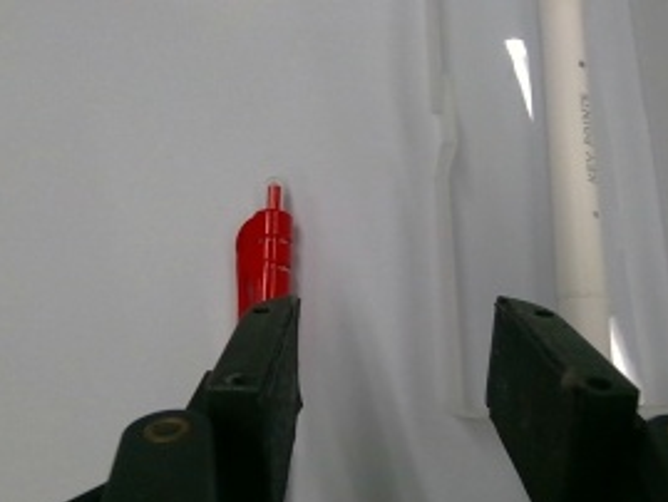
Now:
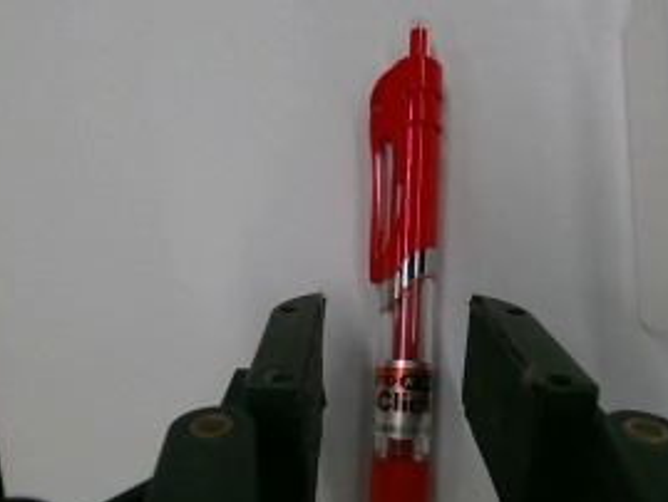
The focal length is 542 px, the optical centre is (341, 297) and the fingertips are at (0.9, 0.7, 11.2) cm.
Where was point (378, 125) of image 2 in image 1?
[242, 265]
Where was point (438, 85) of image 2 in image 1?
[288, 233]
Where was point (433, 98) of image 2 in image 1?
[284, 243]
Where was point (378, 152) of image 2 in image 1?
[242, 286]
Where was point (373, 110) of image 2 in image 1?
[238, 252]
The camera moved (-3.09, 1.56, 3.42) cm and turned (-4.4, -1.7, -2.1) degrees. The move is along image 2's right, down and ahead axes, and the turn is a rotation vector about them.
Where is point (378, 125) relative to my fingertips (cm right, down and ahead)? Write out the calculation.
In image 1: (242, 265)
Lens distortion: small
Corrected for the turn = (242, 265) rotated by (4.4, 1.7, 2.1) degrees = (260, 220)
Shift in x = 260 − 378 = -118 px
Pixels from centre = 260 − 341 = -81 px
Depth = (focal length × move right − pixels from centre × move ahead) / shift = (542 × (-3.09) − (-81) × 3.42) / (-118) = (-1674.78 − (-277.02)) / (-118) = -1397.76 / (-118) = 11.8 cm
Right of the camera = (x − centre x) × depth / focal length = (378 − 341) × 11.8 / 542 = 0.8 cm
Down from the camera = (y − centre y) × depth / focal length = (125 − 297) × 11.8 / 542 = -3.7 cm
Offset = (right, down, depth) − fingertips = (0.8, -3.7, 11.8) − (0.9, 0.7, 11.2) = (-0.1, -4.4, 0.6) cm
Between the fingers? no
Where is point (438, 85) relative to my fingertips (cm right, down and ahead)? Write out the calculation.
In image 1: (288, 233)
Lens distortion: small
Corrected for the turn = (288, 233) rotated by (4.4, 1.7, 2.1) degrees = (307, 189)
Shift in x = 307 − 438 = -131 px
Pixels from centre = 307 − 341 = -34 px
Depth = (focal length × move right − pixels from centre × move ahead) / shift = (542 × (-3.09) − (-34) × 3.42) / (-131) = (-1674.78 − (-116.28)) / (-131) = -1558.5 / (-131) = 11.9 cm
Right of the camera = (x − centre x) × depth / focal length = (438 − 341) × 11.9 / 542 = 2.1 cm
Down from the camera = (y − centre y) × depth / focal length = (85 − 297) × 11.9 / 542 = -4.7 cm
Offset = (right, down, depth) − fingertips = (2.1, -4.7, 11.9) − (0.9, 0.7, 11.2) = (1.2, -5.4, 0.7) cm
Between the fingers? no
